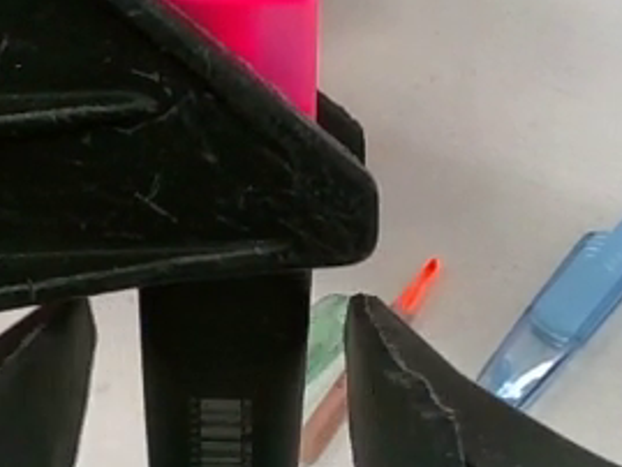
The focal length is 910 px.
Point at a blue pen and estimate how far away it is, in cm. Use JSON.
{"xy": [602, 267], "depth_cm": 35.4}
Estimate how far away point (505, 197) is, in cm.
39.7
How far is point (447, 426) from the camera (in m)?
0.090
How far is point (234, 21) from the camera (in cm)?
12.2
